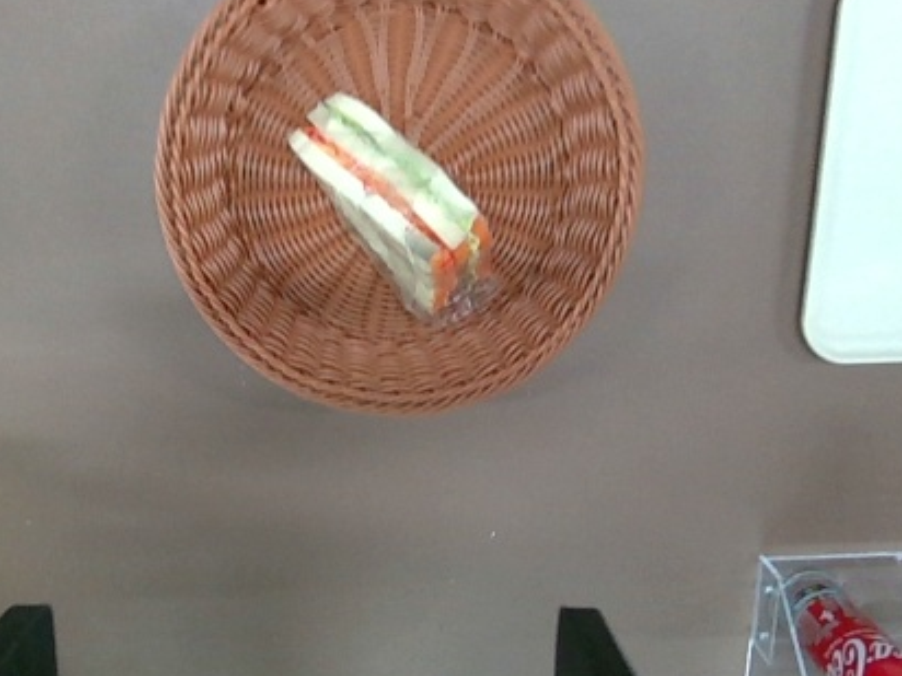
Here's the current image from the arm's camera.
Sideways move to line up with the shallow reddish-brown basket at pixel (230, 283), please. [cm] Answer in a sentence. For the fingers to line up with the shallow reddish-brown basket at pixel (230, 283), the hand should shift 7.9 centimeters left.
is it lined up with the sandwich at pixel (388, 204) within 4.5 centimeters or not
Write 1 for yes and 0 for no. 0
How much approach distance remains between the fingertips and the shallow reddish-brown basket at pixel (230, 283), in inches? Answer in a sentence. The forward offset of the shallow reddish-brown basket at pixel (230, 283) from the gripper's fingertips along the tool axis is 15.6 inches.
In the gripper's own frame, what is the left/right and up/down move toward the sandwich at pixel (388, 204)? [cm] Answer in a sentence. The sideways and vertical offset from the gripper's axis to the sandwich at pixel (388, 204) is 2.1 centimeters right and 7.9 centimeters up.
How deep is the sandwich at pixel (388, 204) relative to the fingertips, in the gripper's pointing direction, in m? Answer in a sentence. Along the gripper's pointing direction, the sandwich at pixel (388, 204) lies ahead of the fingertips by 0.322 meters.
